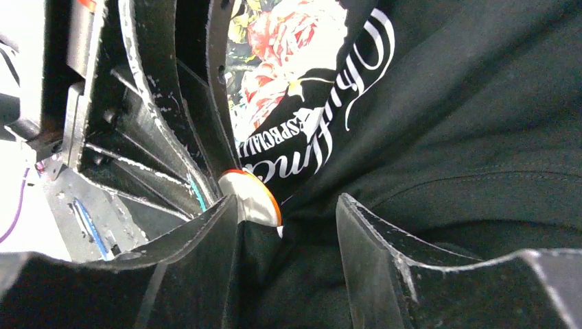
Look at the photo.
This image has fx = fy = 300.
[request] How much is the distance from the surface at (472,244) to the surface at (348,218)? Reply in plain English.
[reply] Straight-line distance, the surface at (472,244) to the surface at (348,218): 7.0cm.
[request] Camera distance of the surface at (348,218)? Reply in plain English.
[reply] Seen from the camera, the surface at (348,218) lies at a depth of 11.8cm.
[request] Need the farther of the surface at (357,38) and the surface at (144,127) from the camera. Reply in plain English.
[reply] Between the surface at (144,127) and the surface at (357,38), the one that lies farther from the camera is the surface at (357,38).
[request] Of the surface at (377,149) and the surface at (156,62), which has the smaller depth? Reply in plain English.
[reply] Measured from the camera, the closer of the surface at (377,149) and the surface at (156,62) is the surface at (156,62).
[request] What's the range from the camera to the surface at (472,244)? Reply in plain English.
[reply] The camera sees the surface at (472,244) at a depth of 14.0cm.
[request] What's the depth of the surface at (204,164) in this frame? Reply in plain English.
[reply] The distance between the lens and the surface at (204,164) is 13.7cm.
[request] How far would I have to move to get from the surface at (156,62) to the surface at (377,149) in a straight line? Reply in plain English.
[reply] The actual distance between the surface at (156,62) and the surface at (377,149) is close to 11.0cm.
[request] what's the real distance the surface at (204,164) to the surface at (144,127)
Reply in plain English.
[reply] The distance separating the surface at (204,164) and the surface at (144,127) is roughly 3.1cm.
